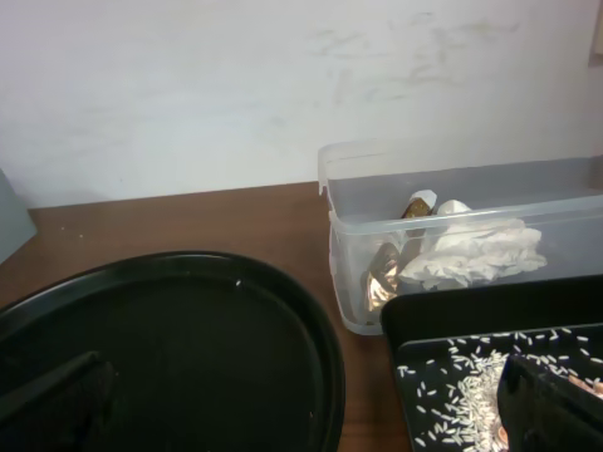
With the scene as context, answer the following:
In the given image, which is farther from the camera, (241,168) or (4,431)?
(241,168)

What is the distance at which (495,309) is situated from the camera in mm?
306

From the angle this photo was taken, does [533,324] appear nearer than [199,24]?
Yes

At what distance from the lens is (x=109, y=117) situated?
1.958ft

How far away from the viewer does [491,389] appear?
0.889 feet

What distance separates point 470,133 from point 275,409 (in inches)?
18.43

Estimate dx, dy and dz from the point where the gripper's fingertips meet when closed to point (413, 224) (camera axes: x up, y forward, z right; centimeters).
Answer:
(3.6, 18.0, 7.6)

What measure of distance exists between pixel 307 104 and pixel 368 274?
0.335m

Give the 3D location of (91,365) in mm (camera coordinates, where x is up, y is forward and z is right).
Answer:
(-30, 87, -45)

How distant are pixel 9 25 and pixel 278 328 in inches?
21.68

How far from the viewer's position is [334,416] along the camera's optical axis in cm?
26.0

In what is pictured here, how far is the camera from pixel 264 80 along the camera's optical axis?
0.558m

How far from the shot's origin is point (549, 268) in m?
0.311

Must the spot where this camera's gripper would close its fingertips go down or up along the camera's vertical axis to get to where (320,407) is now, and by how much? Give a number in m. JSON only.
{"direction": "down", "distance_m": 0.089}

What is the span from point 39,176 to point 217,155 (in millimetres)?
299

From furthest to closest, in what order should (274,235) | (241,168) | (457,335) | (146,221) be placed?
(241,168)
(146,221)
(274,235)
(457,335)

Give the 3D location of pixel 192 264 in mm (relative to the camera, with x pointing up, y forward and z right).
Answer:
(-41, 439, -117)

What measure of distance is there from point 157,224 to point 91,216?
0.441 feet

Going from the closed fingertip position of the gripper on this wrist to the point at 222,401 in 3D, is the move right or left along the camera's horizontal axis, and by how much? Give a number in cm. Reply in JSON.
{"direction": "left", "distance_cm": 5.7}

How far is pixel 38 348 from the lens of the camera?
36.9cm

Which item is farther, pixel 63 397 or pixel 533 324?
pixel 533 324

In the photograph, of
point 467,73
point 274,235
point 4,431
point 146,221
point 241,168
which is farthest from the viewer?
point 241,168

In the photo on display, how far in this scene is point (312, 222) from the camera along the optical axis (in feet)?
1.681

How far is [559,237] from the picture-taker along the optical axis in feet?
0.951

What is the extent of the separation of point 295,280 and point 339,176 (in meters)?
0.128

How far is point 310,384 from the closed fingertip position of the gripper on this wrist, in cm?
21.7

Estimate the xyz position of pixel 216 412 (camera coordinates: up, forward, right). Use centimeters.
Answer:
(-13.2, 28.7, -6.0)
